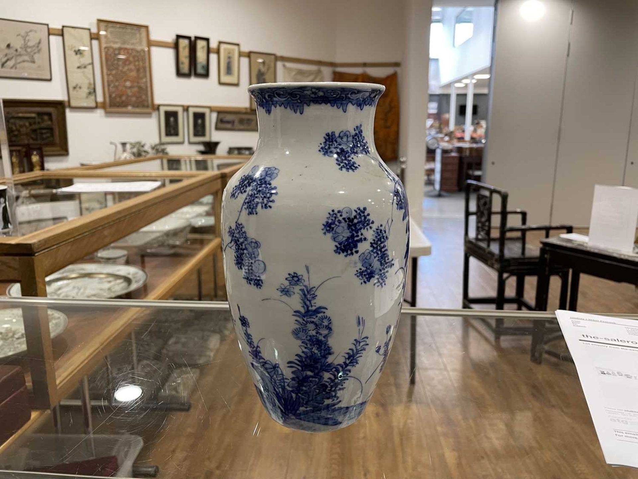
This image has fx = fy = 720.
depth of the dark wooden chair: 4.11 m
the dark wooden chair measured width: 0.68 m
